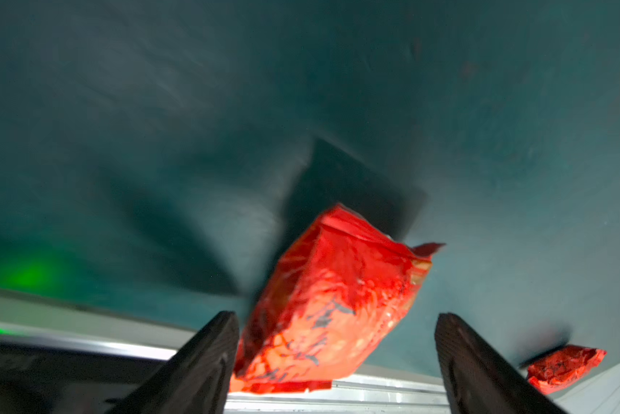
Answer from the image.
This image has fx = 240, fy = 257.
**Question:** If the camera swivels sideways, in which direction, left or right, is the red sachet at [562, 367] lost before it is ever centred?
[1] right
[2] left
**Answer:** [2]

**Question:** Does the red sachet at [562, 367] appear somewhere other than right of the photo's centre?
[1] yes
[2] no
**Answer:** [2]

